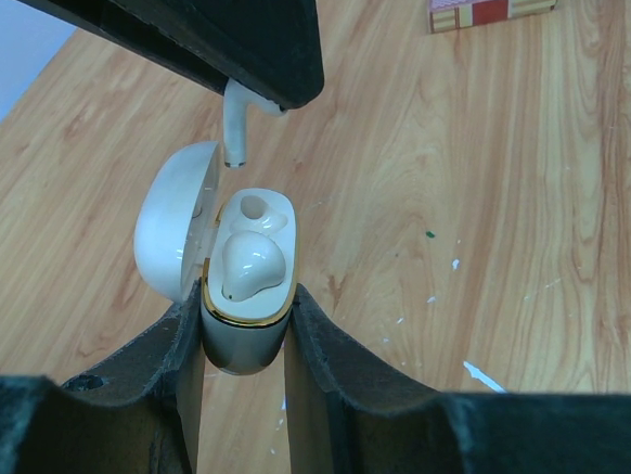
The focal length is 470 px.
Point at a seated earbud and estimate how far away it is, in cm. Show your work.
Pixel: (253, 265)
Endpoints: (252, 231), (254, 294)
Apparent size = √((254 - 252)² + (294 - 231)²) = 63 px
Actual size ≈ 1.5 cm
Distance from the camera = focal length × actual size / apparent size = 470 × 1.5 / 63 = 11.2 cm
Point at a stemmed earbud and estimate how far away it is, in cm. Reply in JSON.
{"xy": [235, 132], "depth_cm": 12.9}
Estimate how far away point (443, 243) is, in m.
0.28
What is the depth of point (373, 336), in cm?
26.5
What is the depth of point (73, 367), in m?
0.33
